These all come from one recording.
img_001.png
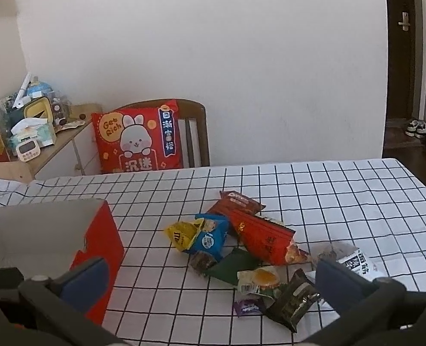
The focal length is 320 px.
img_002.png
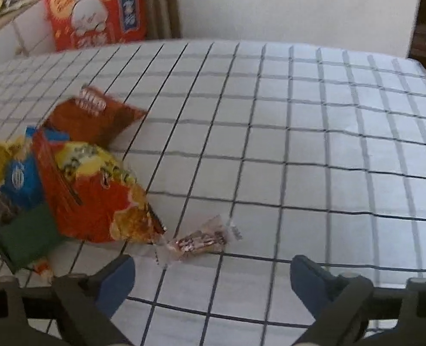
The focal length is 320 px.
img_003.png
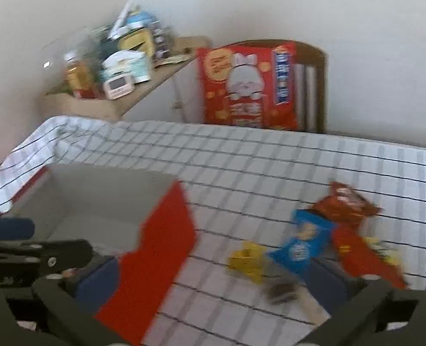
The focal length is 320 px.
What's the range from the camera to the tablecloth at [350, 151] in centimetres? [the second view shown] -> 27.8
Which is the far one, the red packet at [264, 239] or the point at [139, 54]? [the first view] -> point at [139, 54]
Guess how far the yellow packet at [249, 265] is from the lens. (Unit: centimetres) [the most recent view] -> 36.1
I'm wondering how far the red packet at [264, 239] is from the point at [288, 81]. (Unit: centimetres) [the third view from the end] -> 98.7
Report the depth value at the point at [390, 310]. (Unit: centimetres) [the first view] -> 7.1
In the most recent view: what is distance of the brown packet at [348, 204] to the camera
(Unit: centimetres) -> 37.9
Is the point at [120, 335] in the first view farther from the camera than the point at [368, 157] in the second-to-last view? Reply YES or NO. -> YES
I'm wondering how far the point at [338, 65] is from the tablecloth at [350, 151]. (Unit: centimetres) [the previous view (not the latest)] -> 16.1
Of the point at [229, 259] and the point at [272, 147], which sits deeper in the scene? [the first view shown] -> point at [272, 147]
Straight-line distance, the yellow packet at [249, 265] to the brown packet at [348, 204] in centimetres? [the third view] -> 14.7
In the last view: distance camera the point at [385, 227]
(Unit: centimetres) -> 39.0
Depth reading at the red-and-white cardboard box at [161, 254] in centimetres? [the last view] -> 36.1
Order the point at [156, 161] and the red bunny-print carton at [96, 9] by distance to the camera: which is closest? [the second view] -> point at [156, 161]
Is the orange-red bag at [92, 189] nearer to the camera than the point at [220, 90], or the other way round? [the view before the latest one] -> orange-red bag at [92, 189]
